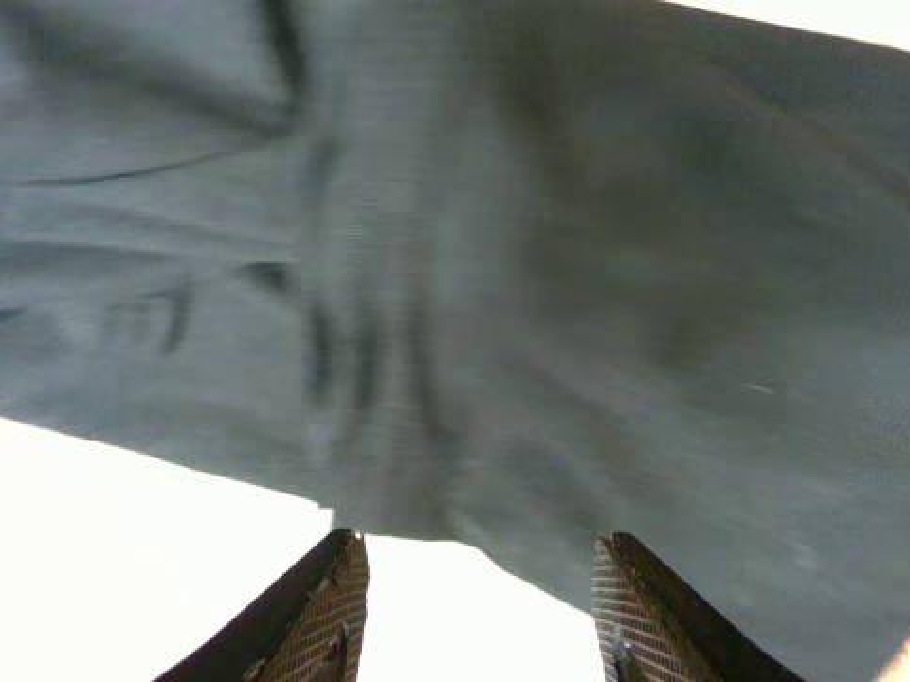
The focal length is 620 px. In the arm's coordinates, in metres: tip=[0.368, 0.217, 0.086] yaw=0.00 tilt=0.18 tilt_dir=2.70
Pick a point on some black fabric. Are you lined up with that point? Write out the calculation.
Black fabric: pixel (527, 275)
Spot straight below the gripper: (529, 351)
Offset right in the image ≈ -0.001 m
Offset up in the image ≈ 0.022 m
Image right, in the arm's axes = (cos(yaw), sin(yaw)) = (cos(0.00), sin(0.00)) = (1.000, 0.000)
Image up, in the arm's axes = (-sin(yaw), cos(yaw)) = (0.000, 1.000)
Move = offset right · image right + offset up · image up = -0.001 · (1.000, 0.000) + 0.022 · (0.000, 1.000) = (-0.001, 0.022) m
Target = tip + move = (0.368, 0.217) + (-0.001, 0.022) = (0.367, 0.239) m
Length of the move = √((-0.001)² + 0.022²) = 0.022 m
Lined up (within 0.02 m)? 0.022 ≥ 0.02, so no
